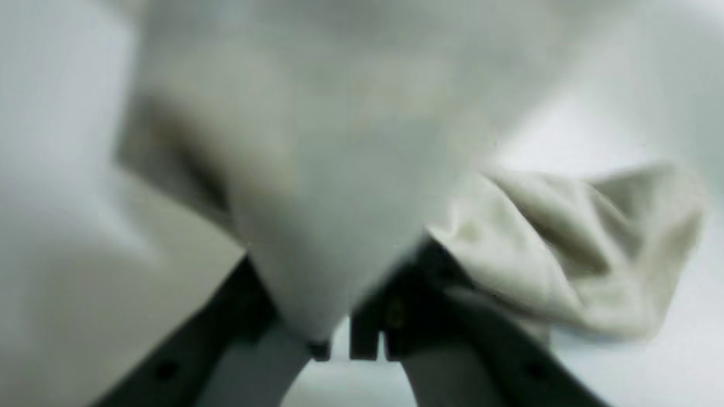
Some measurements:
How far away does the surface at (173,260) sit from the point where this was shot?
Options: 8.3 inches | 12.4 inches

8.3 inches

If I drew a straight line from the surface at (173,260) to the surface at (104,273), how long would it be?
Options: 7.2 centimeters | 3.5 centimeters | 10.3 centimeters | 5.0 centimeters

3.5 centimeters

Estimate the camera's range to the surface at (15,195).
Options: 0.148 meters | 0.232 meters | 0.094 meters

0.232 meters

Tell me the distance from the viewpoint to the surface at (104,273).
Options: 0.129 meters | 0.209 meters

0.209 meters

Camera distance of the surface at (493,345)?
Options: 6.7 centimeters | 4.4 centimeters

6.7 centimeters

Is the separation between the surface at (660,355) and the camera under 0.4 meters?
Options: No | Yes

Yes

